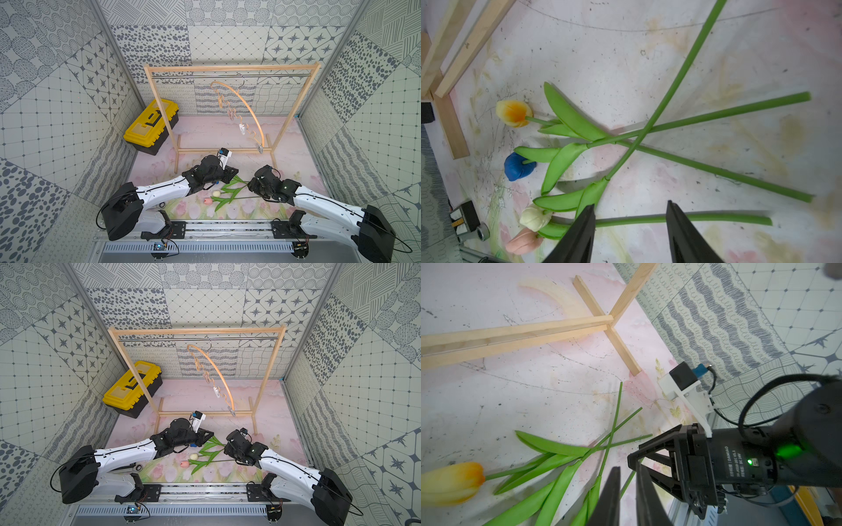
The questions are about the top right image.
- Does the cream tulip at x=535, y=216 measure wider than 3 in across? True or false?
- false
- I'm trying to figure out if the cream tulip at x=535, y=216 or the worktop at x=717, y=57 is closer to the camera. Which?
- Closer: the worktop
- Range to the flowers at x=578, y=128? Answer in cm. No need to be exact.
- The flowers at x=578, y=128 sits about 16 cm away.
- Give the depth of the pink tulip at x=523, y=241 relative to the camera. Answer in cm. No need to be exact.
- 22 cm, roughly.
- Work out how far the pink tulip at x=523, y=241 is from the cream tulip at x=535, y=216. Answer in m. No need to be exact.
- The distance is about 0.06 m.
